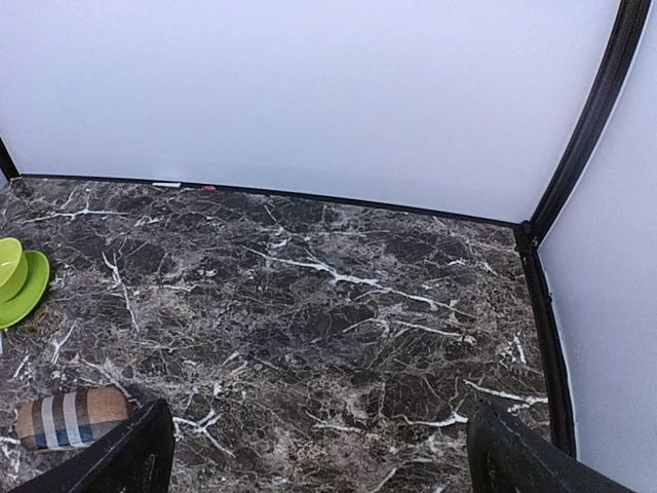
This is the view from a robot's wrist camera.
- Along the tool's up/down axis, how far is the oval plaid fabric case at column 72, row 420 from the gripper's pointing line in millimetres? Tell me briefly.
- Shift 195 millimeters down to line up.
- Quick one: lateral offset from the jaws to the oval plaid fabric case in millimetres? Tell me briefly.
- Roughly 260 millimeters to the left.
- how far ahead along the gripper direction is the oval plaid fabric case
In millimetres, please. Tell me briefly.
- About 107 millimeters along the axis.
